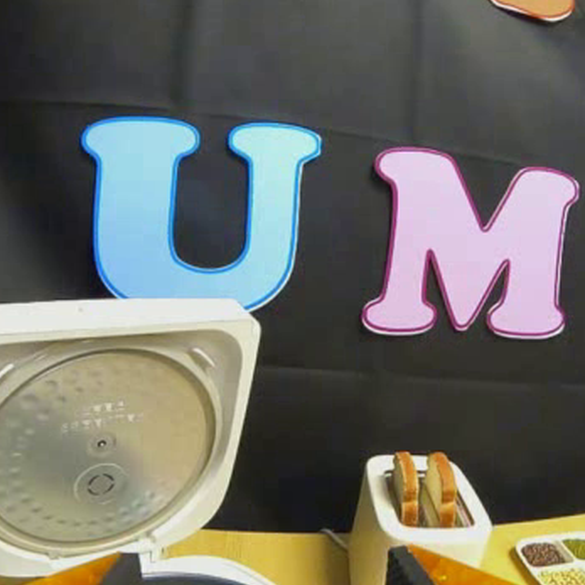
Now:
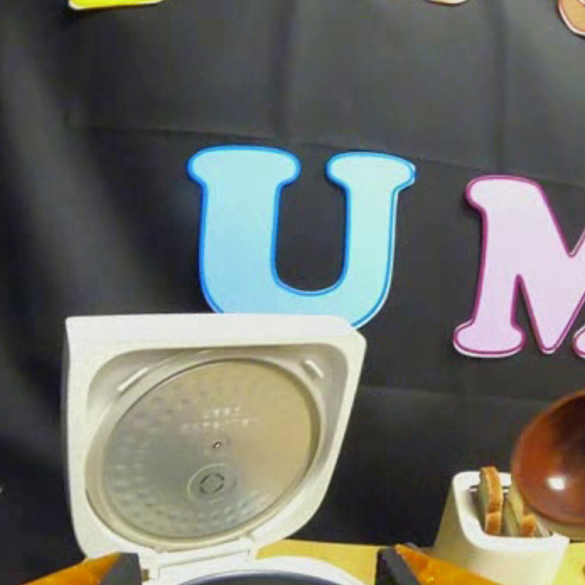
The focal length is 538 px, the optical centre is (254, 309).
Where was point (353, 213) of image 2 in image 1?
[255, 186]
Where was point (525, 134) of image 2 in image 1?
[439, 105]
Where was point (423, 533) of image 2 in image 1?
[340, 526]
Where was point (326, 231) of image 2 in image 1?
[226, 205]
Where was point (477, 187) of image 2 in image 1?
[387, 159]
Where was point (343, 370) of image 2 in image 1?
[236, 357]
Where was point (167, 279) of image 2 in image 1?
[61, 258]
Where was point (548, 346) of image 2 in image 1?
[461, 323]
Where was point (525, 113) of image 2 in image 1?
[440, 85]
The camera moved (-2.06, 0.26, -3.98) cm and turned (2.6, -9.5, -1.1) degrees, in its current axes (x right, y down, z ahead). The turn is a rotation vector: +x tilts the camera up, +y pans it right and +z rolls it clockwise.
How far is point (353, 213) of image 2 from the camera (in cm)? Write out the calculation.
Same point in image 1: (255, 186)
Lens distortion: too large to triangulate
Depth ≈ 76.9 cm
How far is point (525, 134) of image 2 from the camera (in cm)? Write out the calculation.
Same point in image 1: (439, 105)
Lens distortion: too large to triangulate
Depth ≈ 74.3 cm
